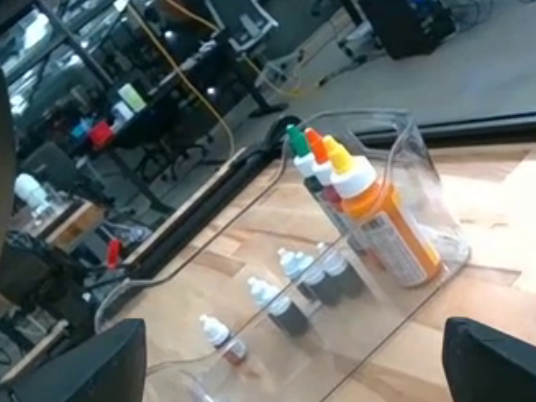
Prompt: Test item: indicate whether the bottle located at x=407, y=253 is located left or right of the gripper.
Response: right

Prompt: How far in front of the tool tip does the bottle located at x=407, y=253 sit along the approach axis, ignoring sideways offset, in m? Just the number.
Response: 0.24

